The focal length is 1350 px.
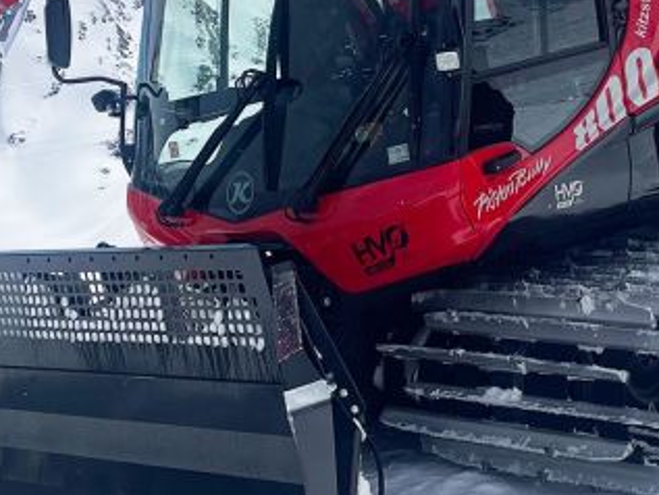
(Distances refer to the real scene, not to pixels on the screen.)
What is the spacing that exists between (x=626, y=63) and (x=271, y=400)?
293 centimetres

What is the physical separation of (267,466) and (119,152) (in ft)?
10.6

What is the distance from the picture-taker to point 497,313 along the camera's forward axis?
535 cm

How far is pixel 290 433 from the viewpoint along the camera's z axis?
13.2ft

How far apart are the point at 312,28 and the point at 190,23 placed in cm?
77

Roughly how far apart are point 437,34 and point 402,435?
5.74 feet

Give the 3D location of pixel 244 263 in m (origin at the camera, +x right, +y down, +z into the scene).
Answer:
(-0.24, 0.04, 3.96)

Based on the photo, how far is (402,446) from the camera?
5884 millimetres

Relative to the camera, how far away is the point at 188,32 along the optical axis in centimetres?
624

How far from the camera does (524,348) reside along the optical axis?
5.38 metres

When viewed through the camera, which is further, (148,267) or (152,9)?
(152,9)

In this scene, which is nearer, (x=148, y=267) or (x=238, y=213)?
(x=148, y=267)

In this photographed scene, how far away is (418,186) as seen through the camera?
17.8 feet

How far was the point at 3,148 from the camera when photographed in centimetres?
8119

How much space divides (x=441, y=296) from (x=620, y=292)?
77cm

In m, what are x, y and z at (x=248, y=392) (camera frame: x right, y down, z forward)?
(-0.24, 0.44, 4.15)

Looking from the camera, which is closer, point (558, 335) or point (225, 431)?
point (225, 431)

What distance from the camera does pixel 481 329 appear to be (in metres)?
5.32

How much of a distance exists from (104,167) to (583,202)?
238 feet

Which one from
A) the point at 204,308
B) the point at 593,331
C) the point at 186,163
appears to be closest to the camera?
the point at 204,308

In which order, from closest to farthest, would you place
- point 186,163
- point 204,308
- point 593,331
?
point 204,308 → point 593,331 → point 186,163

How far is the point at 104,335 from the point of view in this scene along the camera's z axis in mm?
4624

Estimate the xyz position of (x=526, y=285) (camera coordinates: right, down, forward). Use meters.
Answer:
(0.82, 0.16, 5.56)
